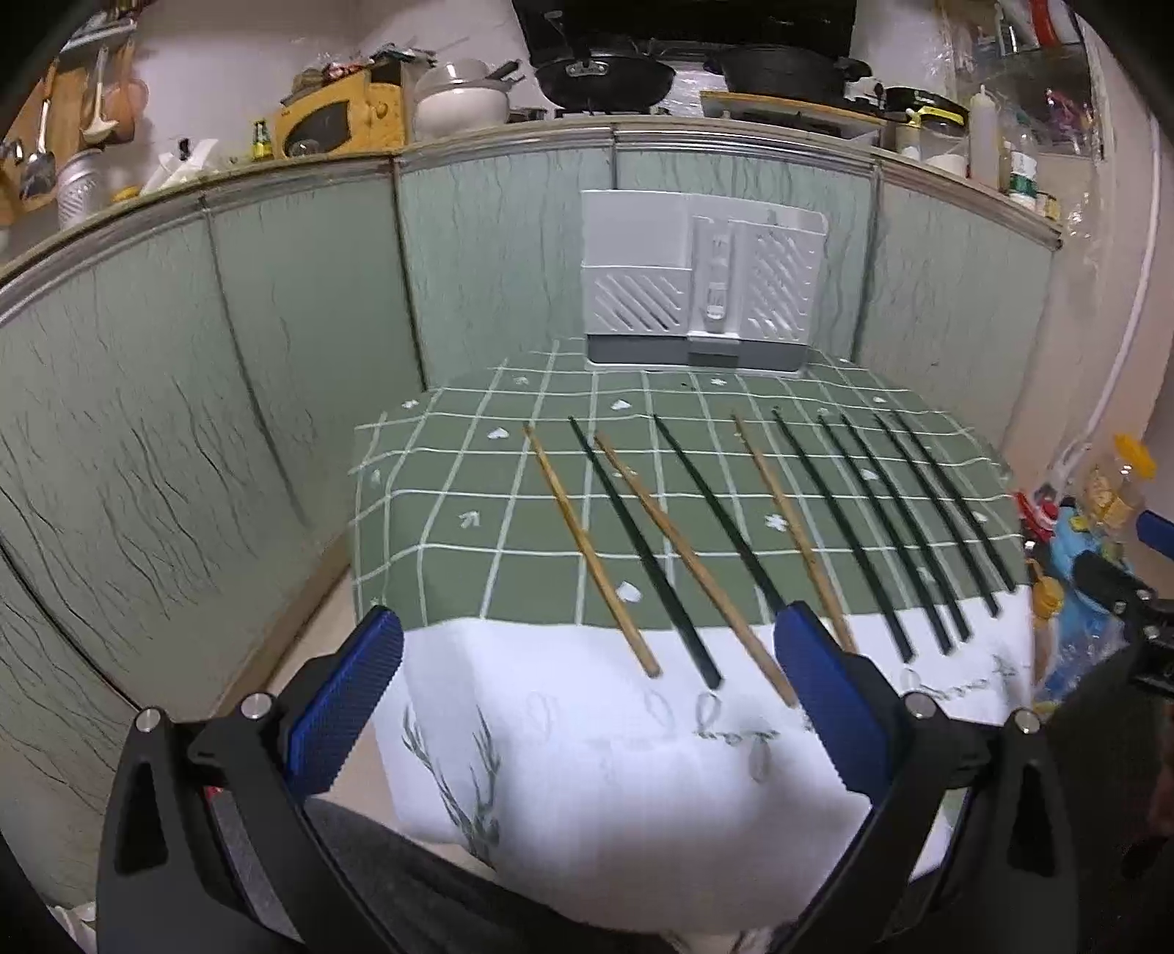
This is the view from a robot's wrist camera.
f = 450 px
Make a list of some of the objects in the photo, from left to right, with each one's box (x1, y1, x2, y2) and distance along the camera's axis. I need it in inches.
1. wooden chopstick: [523, 423, 662, 678], 8.1 in
2. black chopstick: [569, 417, 723, 690], 7.8 in
3. wooden chopstick: [595, 431, 798, 707], 7.5 in
4. black chopstick: [653, 414, 785, 615], 8.7 in
5. wooden chopstick: [732, 412, 858, 654], 8.5 in
6. black chopstick: [772, 407, 915, 663], 8.8 in

